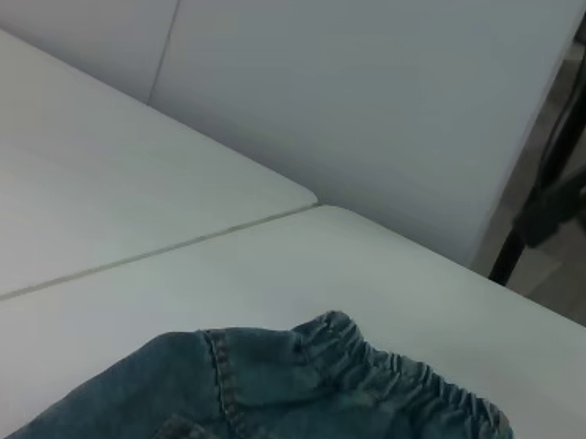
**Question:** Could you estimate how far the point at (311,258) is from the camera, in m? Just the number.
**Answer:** 0.745

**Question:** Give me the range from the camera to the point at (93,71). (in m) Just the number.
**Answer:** 1.020

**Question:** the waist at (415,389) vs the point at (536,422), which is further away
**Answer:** point at (536,422)

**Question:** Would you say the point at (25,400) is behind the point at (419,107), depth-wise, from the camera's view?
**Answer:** No.

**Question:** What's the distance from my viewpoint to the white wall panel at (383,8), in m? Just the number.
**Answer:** 0.889

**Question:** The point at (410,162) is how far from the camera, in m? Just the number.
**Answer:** 0.908

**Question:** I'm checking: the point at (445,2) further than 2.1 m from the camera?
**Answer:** No.

